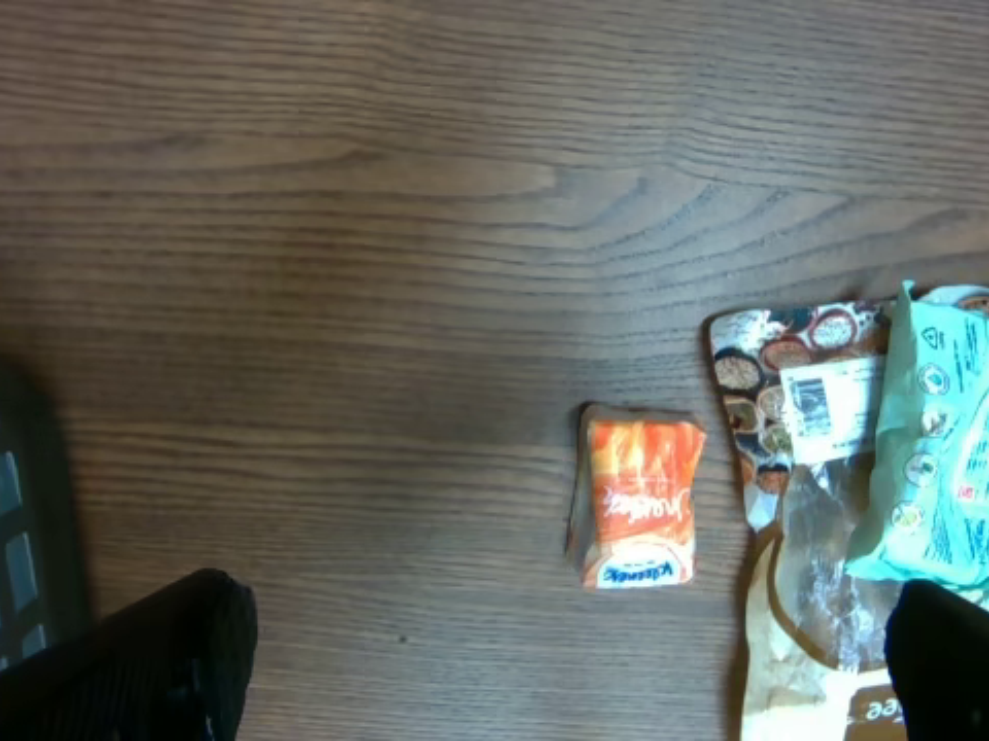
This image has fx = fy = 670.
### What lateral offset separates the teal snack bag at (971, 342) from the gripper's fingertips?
16.1 cm right

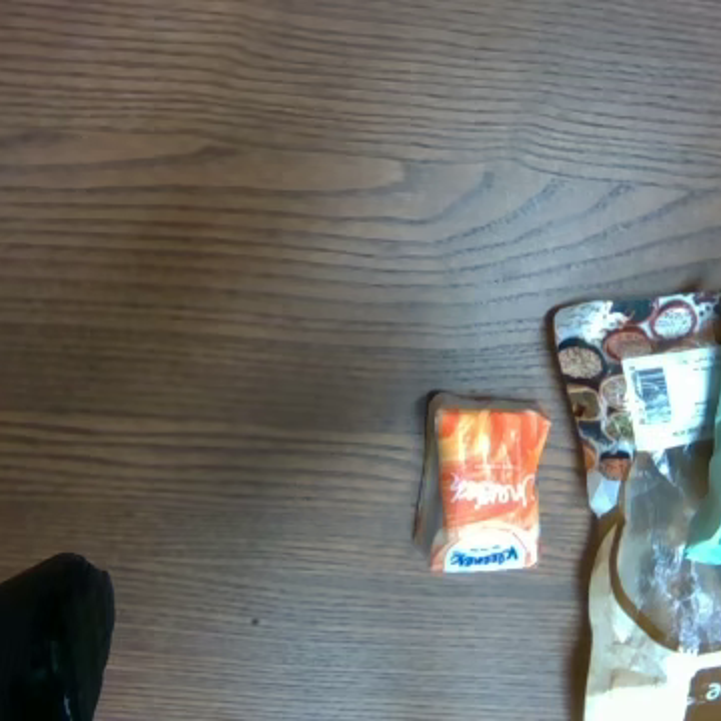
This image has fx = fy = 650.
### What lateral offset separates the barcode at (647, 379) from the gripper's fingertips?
10.0 cm right

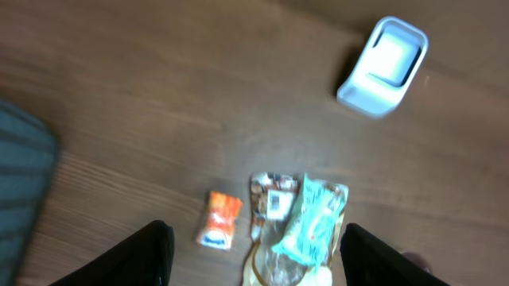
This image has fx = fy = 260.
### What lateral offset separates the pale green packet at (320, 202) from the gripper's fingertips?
9.5 cm right

